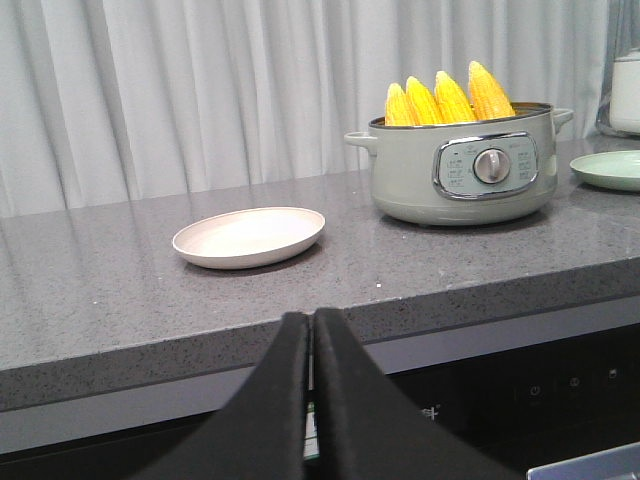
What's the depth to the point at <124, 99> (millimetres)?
979 millimetres
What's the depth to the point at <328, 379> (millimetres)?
89 millimetres
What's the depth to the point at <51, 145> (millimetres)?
1008 millimetres
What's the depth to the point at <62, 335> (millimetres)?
473 millimetres
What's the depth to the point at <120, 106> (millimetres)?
1002 millimetres
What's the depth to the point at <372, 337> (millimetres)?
476 millimetres
